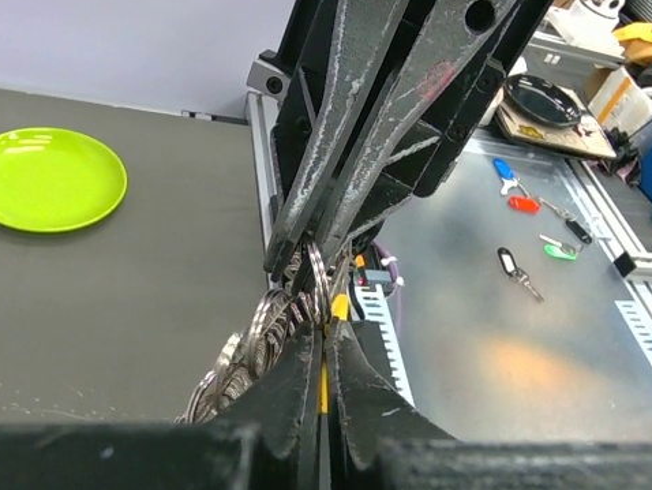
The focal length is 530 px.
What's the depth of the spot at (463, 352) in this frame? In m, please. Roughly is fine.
Somewhere near 0.57 m.
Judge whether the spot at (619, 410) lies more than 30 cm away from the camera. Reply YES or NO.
YES
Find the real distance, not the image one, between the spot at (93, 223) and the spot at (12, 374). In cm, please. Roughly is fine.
~17 cm
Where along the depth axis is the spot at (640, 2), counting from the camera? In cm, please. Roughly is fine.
Around 421 cm.
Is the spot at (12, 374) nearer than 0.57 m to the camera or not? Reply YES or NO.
YES
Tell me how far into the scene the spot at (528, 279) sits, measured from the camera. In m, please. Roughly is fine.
Depth: 0.68 m.
